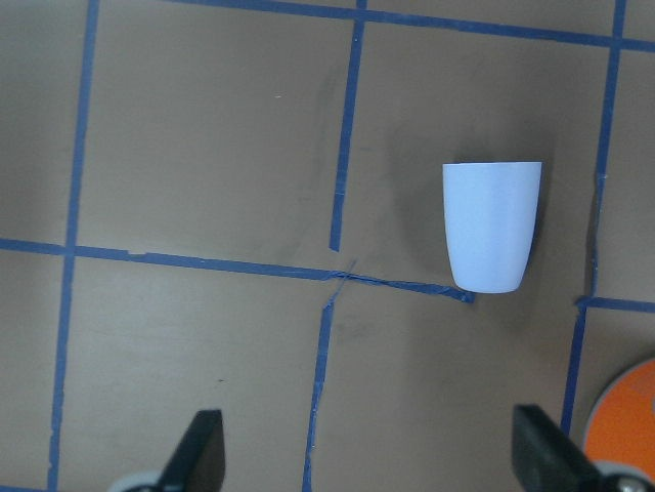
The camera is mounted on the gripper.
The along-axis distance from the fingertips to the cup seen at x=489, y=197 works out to 22.6 centimetres.
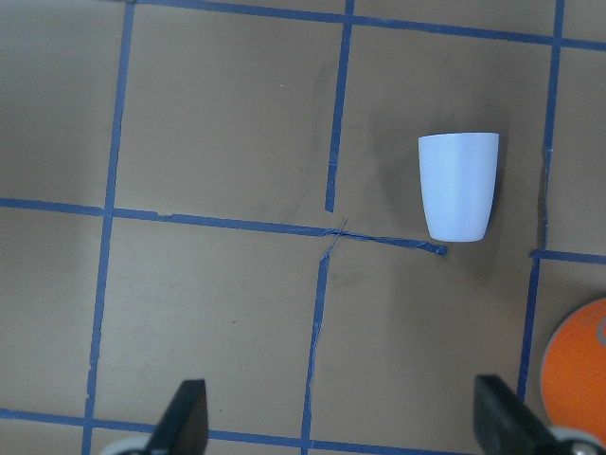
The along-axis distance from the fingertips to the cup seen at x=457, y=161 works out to 28.1 centimetres.
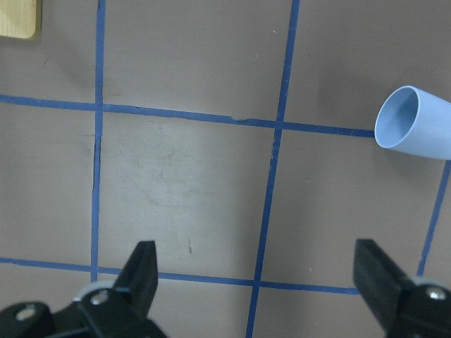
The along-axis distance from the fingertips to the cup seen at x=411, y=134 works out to 22.7 centimetres.
